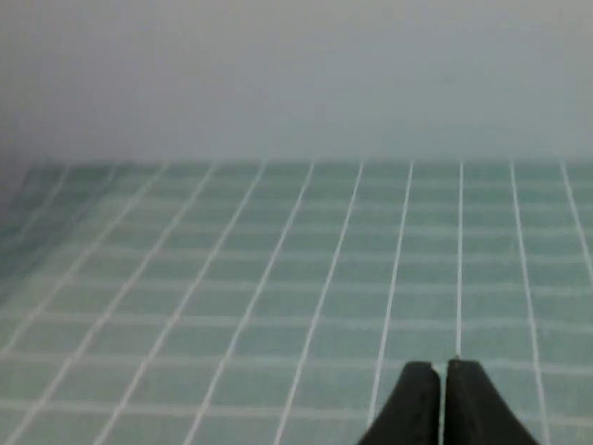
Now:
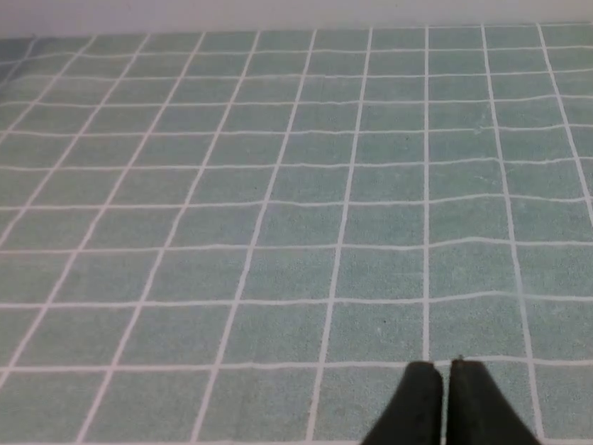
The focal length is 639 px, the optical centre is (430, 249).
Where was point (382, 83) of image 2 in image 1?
[421, 213]
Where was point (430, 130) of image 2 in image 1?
[464, 259]
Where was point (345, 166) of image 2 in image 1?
[387, 291]
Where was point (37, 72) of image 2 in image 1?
[117, 195]
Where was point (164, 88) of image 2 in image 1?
[227, 213]
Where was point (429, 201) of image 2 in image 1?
[462, 327]
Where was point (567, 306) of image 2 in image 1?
[588, 434]
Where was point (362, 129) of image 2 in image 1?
[402, 256]
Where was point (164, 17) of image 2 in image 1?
[230, 148]
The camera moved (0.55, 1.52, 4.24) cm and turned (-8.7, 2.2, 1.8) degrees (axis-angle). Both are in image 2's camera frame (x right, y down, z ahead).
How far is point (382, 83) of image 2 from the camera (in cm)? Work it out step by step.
Match in image 1: (421, 213)
Lens distortion: small
With the camera's turn undone = (421, 213) rotated by (8.7, -2.2, -1.8) degrees = (393, 115)
Shift in y = 115 - 83 = 32 px
Pixels from centre = 115 - 249 = -134 px
Depth = (focal length * move down - pixels from centre * move ahead) / shift = (639 * 1.52 - (-134) * 4.24) / 32 = (971.28 - (-568.16)) / 32 = 1539.44 / 32 = 48.1 cm
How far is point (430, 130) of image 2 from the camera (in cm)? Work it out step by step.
Match in image 1: (464, 259)
Lens distortion: small
With the camera's turn undone = (464, 259) rotated by (8.7, -2.2, -1.8) degrees = (438, 161)
Shift in y = 161 - 130 = 31 px
Pixels from centre = 161 - 249 = -88 px
Depth = (focal length * move down - pixels from centre * move ahead) / shift = (639 * 1.52 - (-88) * 4.24) / 31 = (971.28 - (-373.12)) / 31 = 1344.4 / 31 = 43.4 cm
